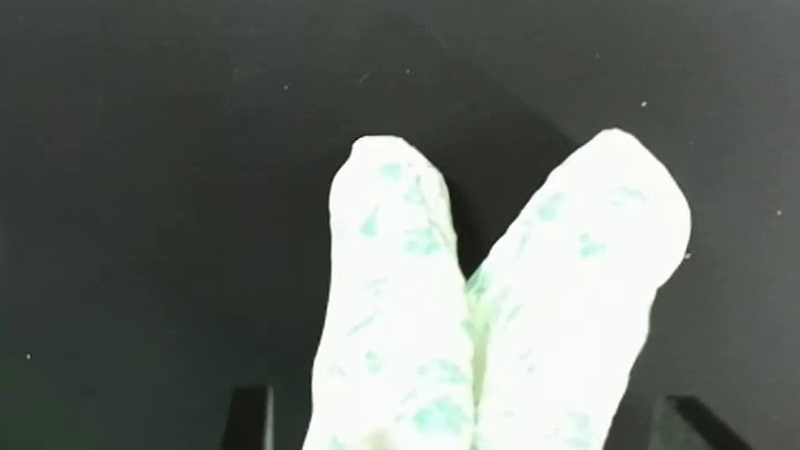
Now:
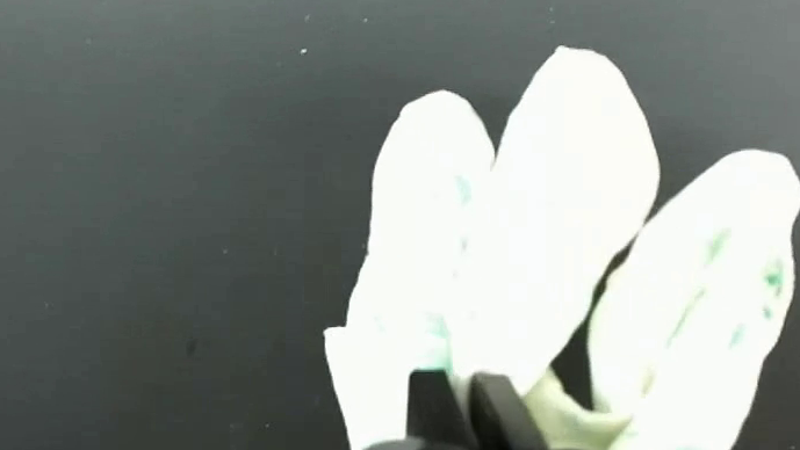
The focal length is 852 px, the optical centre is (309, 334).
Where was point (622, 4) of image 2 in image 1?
out of view
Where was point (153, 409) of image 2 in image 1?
[132, 15]
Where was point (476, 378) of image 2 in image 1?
moved
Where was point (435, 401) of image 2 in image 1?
on the gripper
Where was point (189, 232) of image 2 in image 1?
out of view
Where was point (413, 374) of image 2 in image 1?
moved
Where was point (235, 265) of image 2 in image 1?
out of view
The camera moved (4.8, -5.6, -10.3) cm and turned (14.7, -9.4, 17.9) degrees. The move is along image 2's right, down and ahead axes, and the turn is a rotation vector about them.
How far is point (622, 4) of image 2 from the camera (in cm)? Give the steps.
Same point in image 1: out of view, so can't triangulate
Depth by eye ≈ 31.7 cm
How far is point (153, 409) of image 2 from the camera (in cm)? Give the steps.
Same point in image 1: (132, 15)
Lens distortion: small
With the camera's turn undone = (132, 15) rotated by (-14.7, 9.4, -17.9) degrees = (228, 292)
Shift in y = 292 - 409 = -117 px
Pixels from centre = 292 - 334 = -42 px
Depth = (focal length · move down - pixels from centre · move ahead) / shift = (852 · (-5.6) - (-42) · (-10.3)) / (-117) = (-4771.2 - 432.6) / (-117) = -5203.8 / (-117) = 44.5 cm
